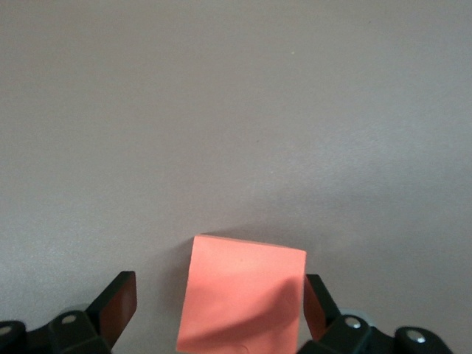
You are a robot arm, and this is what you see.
To be in line with the orange block, the fingertips should slide 14 millimetres right.
